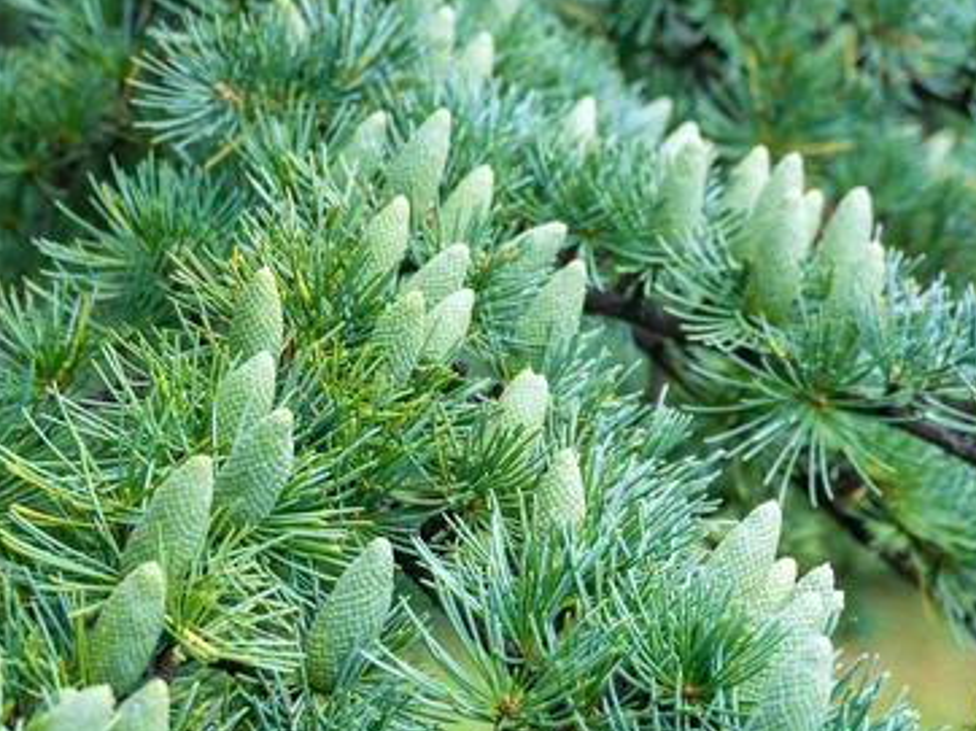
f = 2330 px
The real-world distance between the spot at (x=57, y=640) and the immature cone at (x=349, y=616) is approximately 4 inches.
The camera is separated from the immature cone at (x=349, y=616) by 30 inches.
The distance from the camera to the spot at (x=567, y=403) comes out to 34 inches.
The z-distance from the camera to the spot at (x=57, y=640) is 29 inches.
